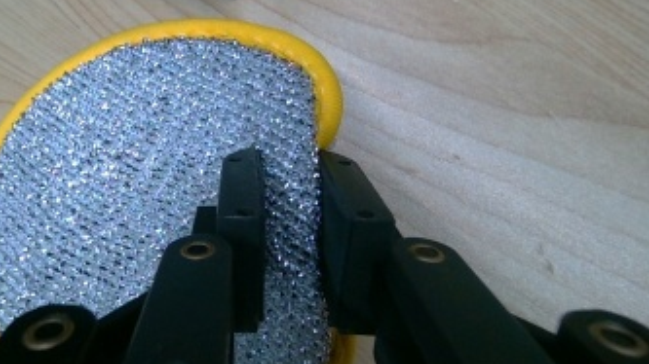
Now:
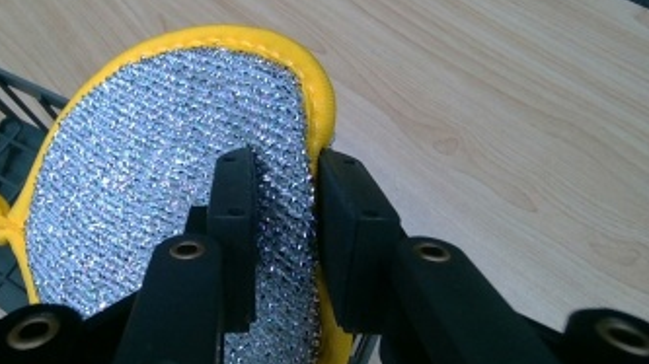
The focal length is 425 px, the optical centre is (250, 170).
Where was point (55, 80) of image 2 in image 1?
out of view
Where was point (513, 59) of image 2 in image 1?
out of view
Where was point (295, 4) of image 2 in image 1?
out of view
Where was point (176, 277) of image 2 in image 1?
on the gripper
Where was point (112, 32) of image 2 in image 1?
out of view
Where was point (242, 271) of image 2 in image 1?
on the gripper
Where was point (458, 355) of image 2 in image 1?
on the gripper
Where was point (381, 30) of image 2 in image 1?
out of view
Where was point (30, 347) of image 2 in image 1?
on the gripper
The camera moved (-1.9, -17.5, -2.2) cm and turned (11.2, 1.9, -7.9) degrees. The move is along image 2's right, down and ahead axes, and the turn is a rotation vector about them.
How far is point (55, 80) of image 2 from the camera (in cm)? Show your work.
Match in image 1: out of view, so can't triangulate
Estimated depth ≈ 32.0 cm
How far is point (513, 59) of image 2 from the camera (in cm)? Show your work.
Match in image 1: out of view, so can't triangulate
Estimated depth ≈ 27.7 cm
